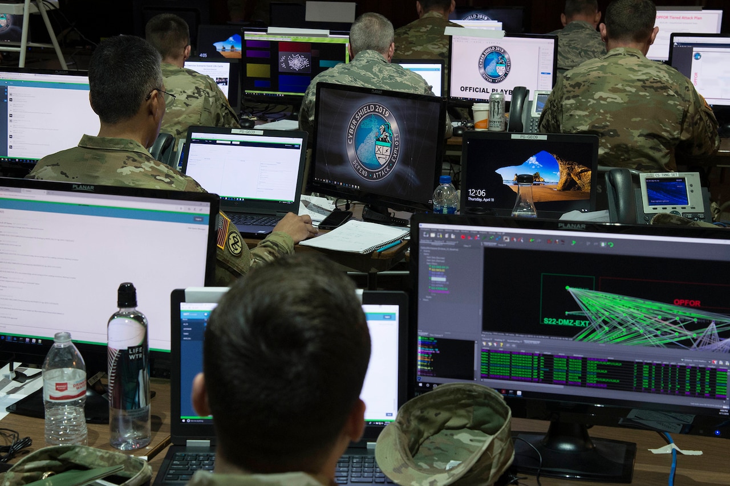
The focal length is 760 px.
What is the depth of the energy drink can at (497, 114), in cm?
450.0
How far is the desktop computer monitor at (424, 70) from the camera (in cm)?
491.8
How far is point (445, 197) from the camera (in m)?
2.875
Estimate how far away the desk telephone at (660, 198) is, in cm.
209.6
